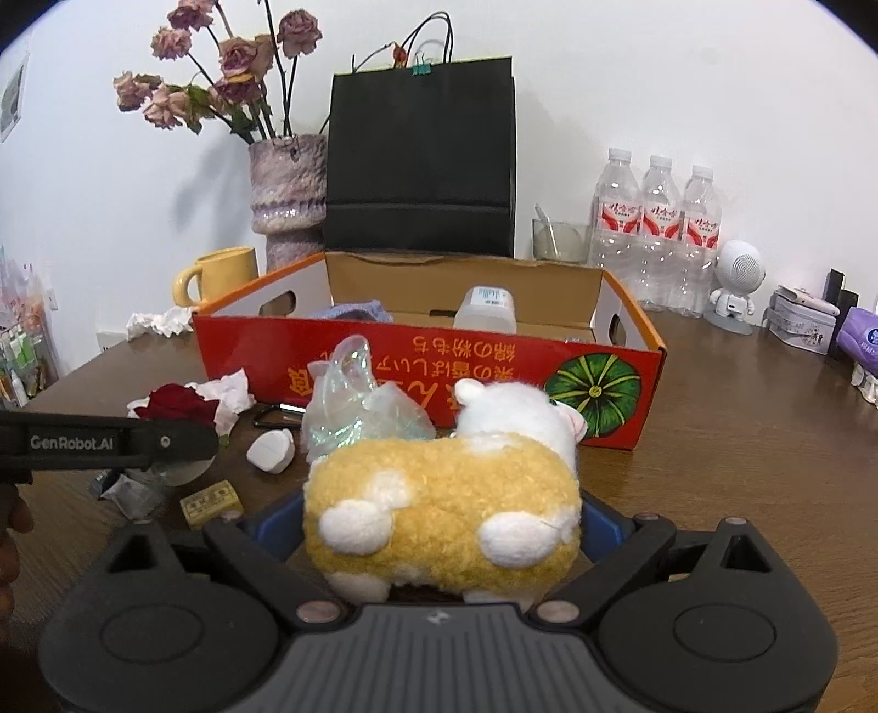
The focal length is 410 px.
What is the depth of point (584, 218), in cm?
54.3
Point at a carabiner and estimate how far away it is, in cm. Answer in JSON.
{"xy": [274, 416], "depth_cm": 27.9}
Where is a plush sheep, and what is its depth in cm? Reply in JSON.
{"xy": [439, 493], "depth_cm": 10.5}
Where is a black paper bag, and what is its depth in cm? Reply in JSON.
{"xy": [419, 164], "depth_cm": 46.1}
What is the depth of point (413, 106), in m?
0.429
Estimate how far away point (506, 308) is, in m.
0.280
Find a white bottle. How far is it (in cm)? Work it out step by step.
Position in the image: (488, 306)
Edge pixels: (460, 306), (515, 311)
Size in pixels = sqrt((515 - 460)^2 + (311 - 306)^2) = 55 px
True size: about 4.0 cm
Distance = focal length * true size / size in pixels = 410 * 4.0 / 55 = 29.8 cm
